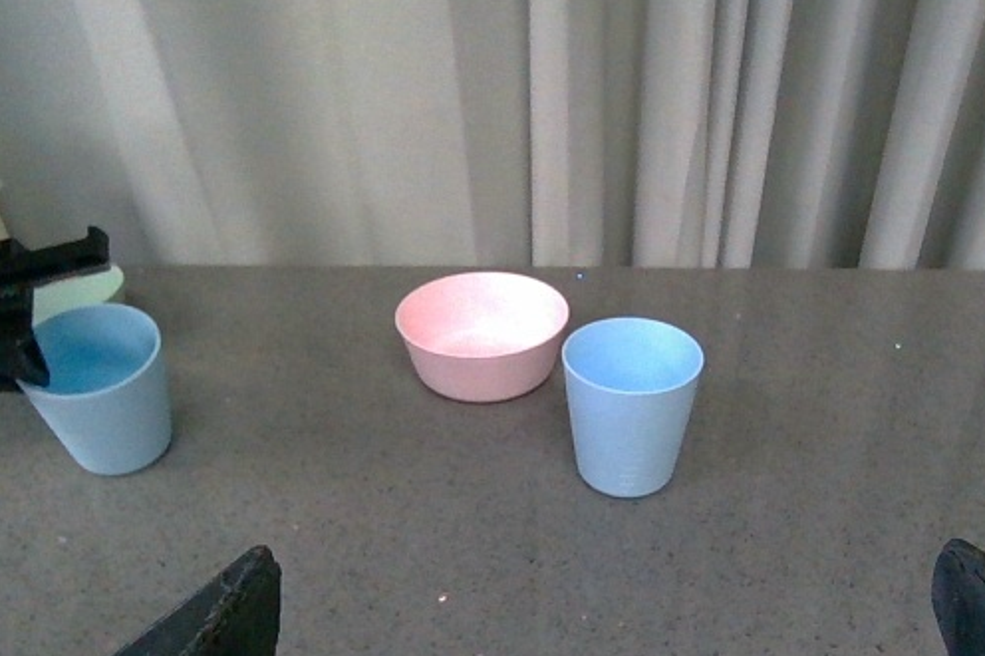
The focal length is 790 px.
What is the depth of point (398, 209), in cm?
70.5
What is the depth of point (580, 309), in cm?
65.7
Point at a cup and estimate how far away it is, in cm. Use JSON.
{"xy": [632, 368], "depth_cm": 47.6}
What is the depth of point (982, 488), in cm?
46.6
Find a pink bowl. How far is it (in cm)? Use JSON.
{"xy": [479, 328], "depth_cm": 60.6}
